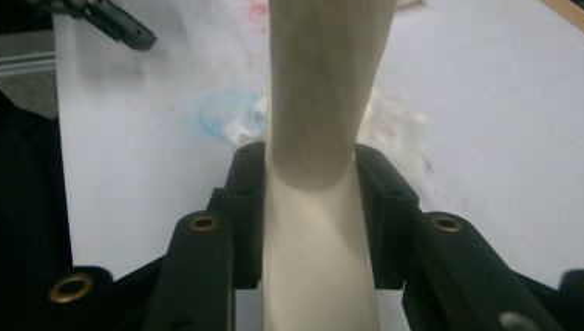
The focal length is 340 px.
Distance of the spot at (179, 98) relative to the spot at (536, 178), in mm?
Straight line: 252 millimeters.
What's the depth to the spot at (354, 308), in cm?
Its depth is about 7.2 centimeters.
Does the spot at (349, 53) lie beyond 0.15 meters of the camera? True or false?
False
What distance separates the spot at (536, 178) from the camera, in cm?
Close to 23.7 centimeters.
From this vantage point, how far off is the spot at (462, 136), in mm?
248 millimeters or so.
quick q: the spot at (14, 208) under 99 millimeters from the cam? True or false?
False
